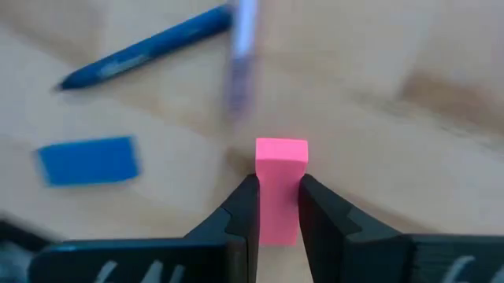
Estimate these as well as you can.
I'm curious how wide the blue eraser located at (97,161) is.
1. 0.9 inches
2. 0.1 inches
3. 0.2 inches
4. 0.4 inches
1. 0.9 inches

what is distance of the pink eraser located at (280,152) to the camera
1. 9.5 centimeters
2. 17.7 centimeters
1. 9.5 centimeters

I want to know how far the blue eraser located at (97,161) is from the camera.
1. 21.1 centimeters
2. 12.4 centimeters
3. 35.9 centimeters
2. 12.4 centimeters

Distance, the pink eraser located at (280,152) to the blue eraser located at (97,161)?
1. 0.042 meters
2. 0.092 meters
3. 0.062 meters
2. 0.092 meters

